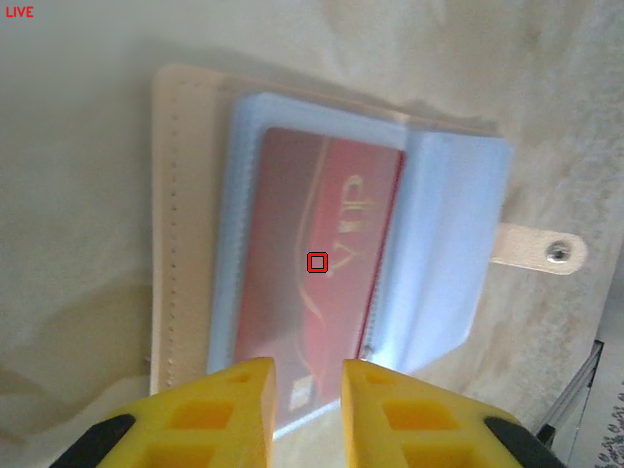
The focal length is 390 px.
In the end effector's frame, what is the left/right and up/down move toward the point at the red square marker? That's 0.1 inches right and 0.8 inches up.
